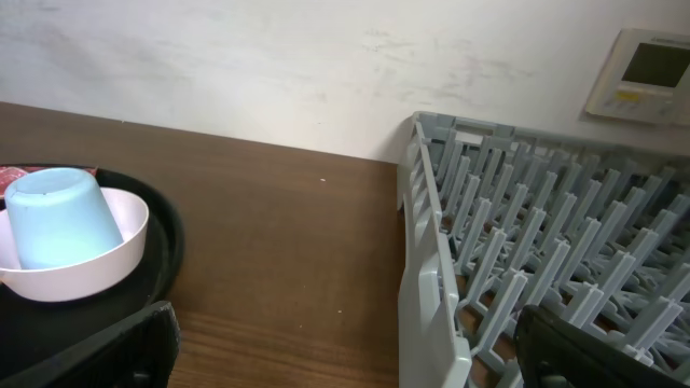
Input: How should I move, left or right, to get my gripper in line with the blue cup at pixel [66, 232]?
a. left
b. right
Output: a
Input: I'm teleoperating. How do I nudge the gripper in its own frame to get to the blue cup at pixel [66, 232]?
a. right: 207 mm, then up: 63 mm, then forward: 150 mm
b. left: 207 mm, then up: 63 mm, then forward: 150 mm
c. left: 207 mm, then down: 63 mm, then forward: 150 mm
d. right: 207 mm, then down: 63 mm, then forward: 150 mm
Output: c
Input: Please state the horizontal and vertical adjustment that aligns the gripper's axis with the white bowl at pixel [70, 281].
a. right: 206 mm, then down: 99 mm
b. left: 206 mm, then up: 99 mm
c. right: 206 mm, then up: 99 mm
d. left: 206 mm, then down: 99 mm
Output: d
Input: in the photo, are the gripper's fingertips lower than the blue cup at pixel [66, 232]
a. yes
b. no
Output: a
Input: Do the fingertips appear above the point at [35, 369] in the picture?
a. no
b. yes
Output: b
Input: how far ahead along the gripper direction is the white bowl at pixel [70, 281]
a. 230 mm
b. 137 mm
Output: b
